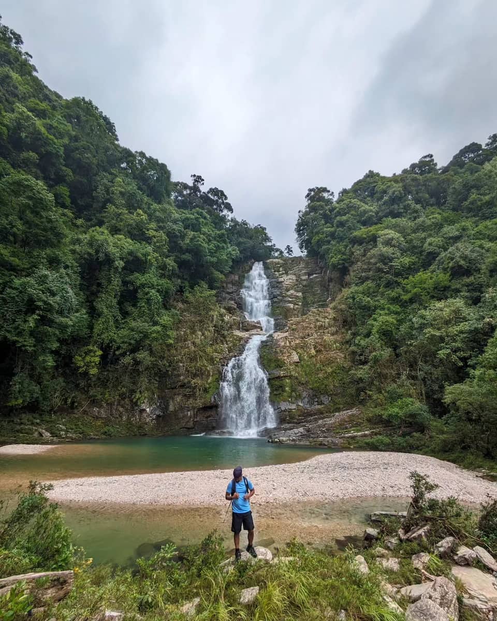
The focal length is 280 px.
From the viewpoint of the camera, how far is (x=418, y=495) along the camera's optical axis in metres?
5.39

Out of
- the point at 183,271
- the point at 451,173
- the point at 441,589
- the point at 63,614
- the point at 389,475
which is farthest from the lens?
the point at 451,173

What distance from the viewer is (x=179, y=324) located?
85.6ft

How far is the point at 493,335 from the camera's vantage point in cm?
1302

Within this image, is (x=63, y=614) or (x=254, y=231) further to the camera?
(x=254, y=231)

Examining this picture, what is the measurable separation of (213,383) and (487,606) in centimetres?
2028

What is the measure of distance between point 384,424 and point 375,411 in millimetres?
871

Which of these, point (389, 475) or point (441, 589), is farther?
point (389, 475)

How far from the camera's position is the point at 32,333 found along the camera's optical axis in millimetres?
15461

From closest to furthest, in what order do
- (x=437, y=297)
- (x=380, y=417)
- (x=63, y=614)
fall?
1. (x=63, y=614)
2. (x=380, y=417)
3. (x=437, y=297)

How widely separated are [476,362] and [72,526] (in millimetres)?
17284

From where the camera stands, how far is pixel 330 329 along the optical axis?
993 inches

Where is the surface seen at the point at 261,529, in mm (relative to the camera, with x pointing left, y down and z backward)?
(-291, 4824, -6168)

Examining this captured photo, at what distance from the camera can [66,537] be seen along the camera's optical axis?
4.01m

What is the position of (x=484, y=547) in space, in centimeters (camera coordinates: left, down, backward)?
(-372, 374, -440)

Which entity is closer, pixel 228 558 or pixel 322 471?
pixel 228 558

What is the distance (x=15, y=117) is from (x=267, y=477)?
99.6 ft

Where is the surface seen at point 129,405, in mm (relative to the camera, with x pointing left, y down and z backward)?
(8987, 7155, -21062)

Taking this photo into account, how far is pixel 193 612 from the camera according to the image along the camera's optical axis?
2.97m

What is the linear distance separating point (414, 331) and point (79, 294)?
2317cm

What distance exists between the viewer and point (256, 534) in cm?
595

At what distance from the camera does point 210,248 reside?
31.0 meters

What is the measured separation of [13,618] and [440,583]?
4139mm
